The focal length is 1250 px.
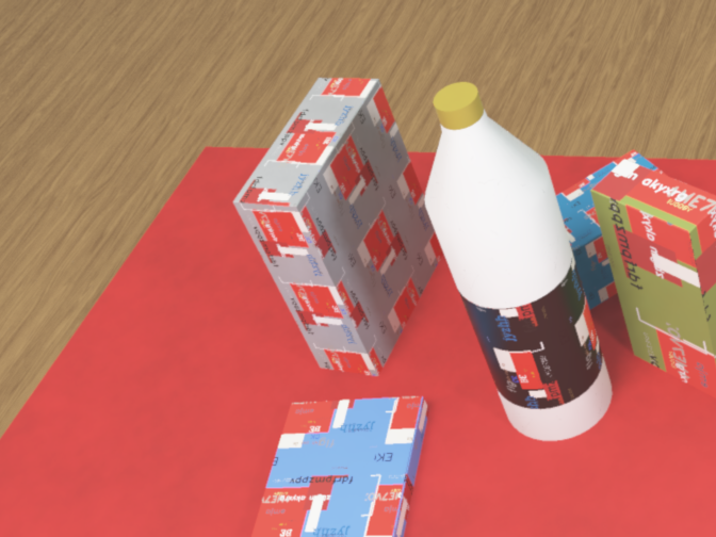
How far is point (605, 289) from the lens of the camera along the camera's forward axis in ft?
3.476

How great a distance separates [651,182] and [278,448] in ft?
1.258

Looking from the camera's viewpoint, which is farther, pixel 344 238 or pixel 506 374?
pixel 344 238

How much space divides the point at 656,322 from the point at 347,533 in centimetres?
28.7

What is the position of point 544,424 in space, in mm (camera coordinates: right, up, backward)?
(145, -121, -967)

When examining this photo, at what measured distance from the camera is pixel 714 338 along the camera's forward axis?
2.973 feet

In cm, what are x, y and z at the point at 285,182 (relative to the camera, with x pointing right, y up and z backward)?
(-5.7, 6.8, -98.5)

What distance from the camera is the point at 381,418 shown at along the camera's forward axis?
1.031m

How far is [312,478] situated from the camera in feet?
3.309

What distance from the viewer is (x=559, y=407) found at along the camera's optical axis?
3.123 ft

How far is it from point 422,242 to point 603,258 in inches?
7.03

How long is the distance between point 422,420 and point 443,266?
189 millimetres

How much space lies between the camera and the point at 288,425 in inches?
41.71

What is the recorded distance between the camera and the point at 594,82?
2.783 metres

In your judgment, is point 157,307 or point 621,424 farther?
point 157,307

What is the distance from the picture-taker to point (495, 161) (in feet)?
2.687

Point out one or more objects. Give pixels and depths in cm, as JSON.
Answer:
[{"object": "box", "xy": [676, 277], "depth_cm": 88.4}, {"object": "bottle", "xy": [515, 271], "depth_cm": 85.5}]
